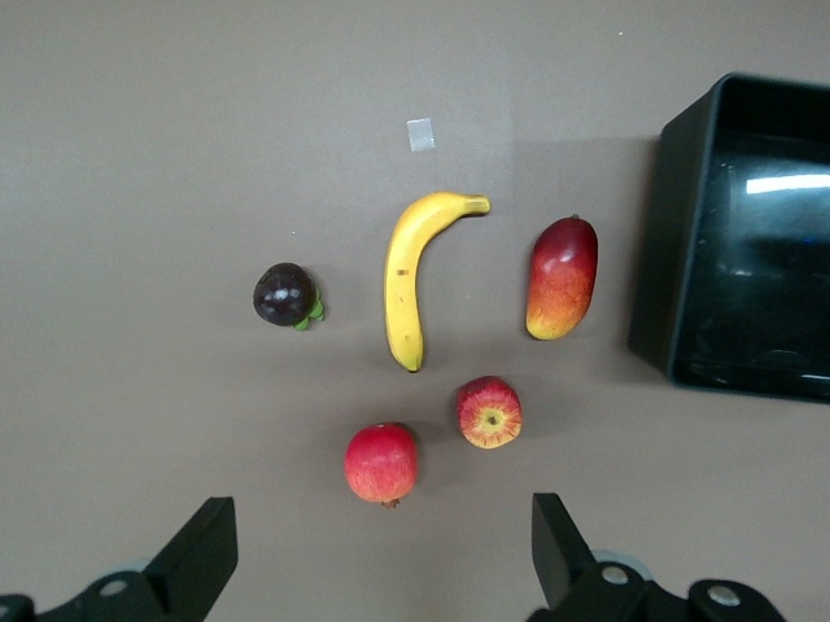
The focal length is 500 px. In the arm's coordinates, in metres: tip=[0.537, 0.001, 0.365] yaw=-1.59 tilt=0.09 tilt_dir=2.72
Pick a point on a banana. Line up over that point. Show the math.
Banana: at (433, 213)
Going straight down, the gripper lands at: (421, 315)
Error right in the picture: about 0.013 m
Error up in the picture: about 0.104 m
Picture right, in the arm's axes = (cos(yaw), sin(yaw)) = (cos(-1.59), sin(-1.59)) = (-0.019, -1.000)
Picture up, in the arm's axes = (-sin(yaw), cos(yaw)) = (1.000, -0.019)
Move = error right * picture right + error up * picture up = 0.013 * (-0.019, -1.000) + 0.104 * (1.000, -0.019) = (0.104, -0.015) m
New position = tip + move = (0.537, 0.001) + (0.104, -0.015) = (0.641, -0.014) m
Distance to move = sqrt(0.104^2 + (-0.015)^2) = 0.105 m
Already lined up (within 0.02 m)? 0.105 >= 0.02, so no
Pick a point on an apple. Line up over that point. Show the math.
Apple: at (488, 407)
Going straight down, the gripper lands at: (421, 315)
Error right in the picture: about 0.064 m
Error up in the picture: about -0.080 m
Picture right, in the arm's axes = (cos(yaw), sin(yaw)) = (cos(-1.59), sin(-1.59)) = (-0.019, -1.000)
Picture up, in the arm's axes = (-sin(yaw), cos(yaw)) = (1.000, -0.019)
Move = error right * picture right + error up * picture up = 0.064 * (-0.019, -1.000) + (-0.080) * (1.000, -0.019) = (-0.081, -0.062) m
New position = tip + move = (0.537, 0.001) + (-0.081, -0.062) = (0.456, -0.061) m
Distance to move = sqrt((-0.081)^2 + (-0.062)^2) = 0.102 m
Already lined up (within 0.02 m)? 0.102 >= 0.02, so no
